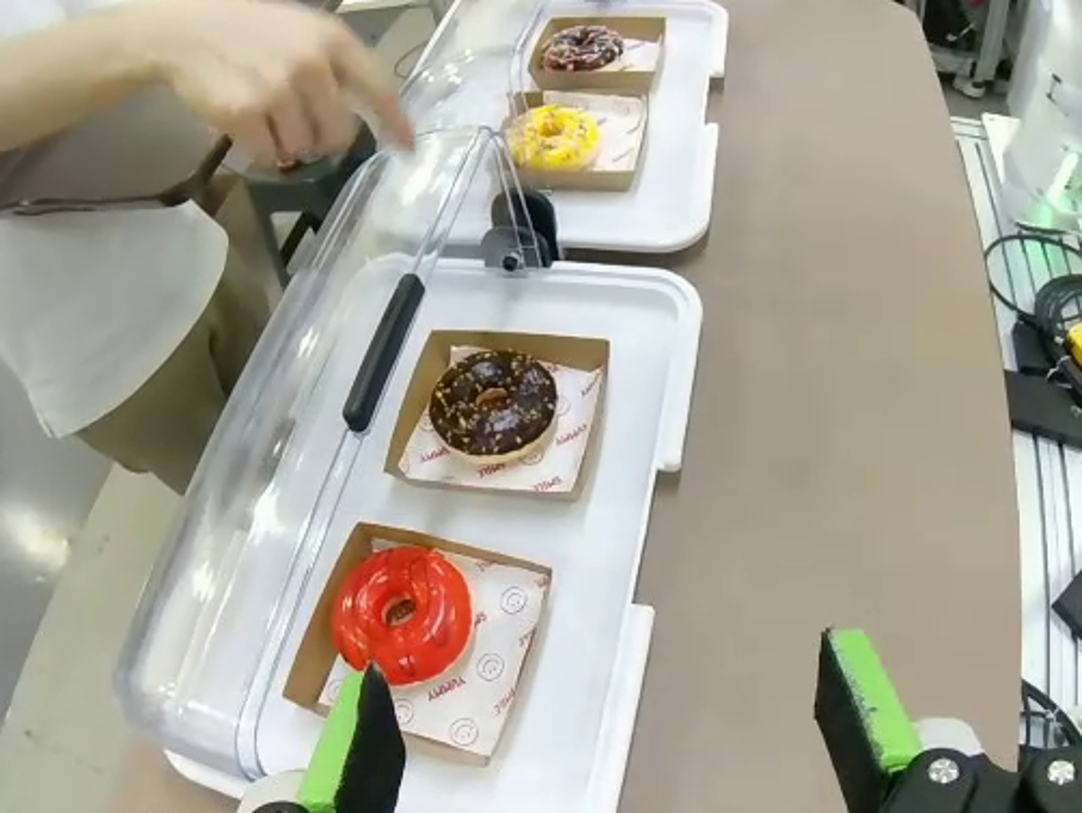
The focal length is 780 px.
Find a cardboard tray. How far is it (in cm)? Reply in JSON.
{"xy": [630, 83], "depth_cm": 76.6}
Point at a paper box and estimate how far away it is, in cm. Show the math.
Position in the image: (559, 475)
Endpoints: (402, 402), (600, 421)
Apparent size = sqrt((600 - 402)^2 + (421 - 402)^2) = 199 px
True size: about 14.6 cm
Depth = focal length * true size / apparent size = 780 * 14.6 / 199 = 57.2 cm
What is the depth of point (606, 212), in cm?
67.3
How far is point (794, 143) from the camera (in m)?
0.72
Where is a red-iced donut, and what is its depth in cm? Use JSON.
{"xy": [399, 615], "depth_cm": 48.1}
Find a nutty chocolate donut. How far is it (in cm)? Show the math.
Position in the image: (490, 406)
Endpoints: (429, 407), (555, 407)
Apparent size = 555 - 429 = 126 px
True size: about 9.0 cm
Depth = focal length * true size / apparent size = 780 * 9.0 / 126 = 55.7 cm
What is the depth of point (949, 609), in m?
0.46
